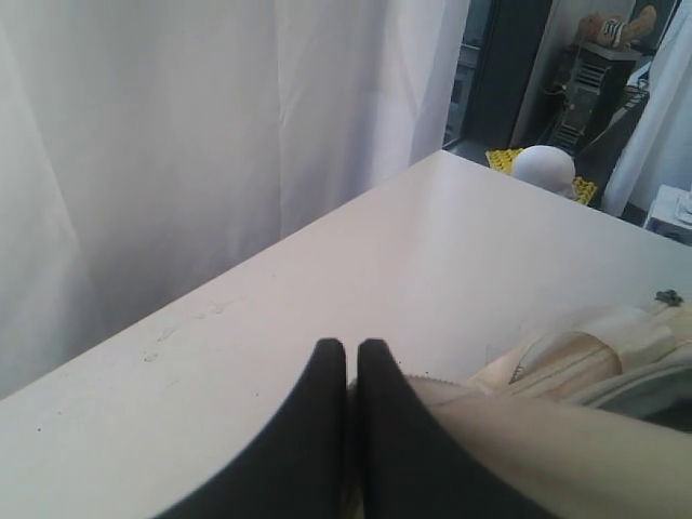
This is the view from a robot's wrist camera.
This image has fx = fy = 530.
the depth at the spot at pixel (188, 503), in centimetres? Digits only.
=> 6.1
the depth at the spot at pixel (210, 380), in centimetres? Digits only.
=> 41.1
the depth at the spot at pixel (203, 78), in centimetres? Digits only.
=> 48.0
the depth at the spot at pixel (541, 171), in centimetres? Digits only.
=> 185.1
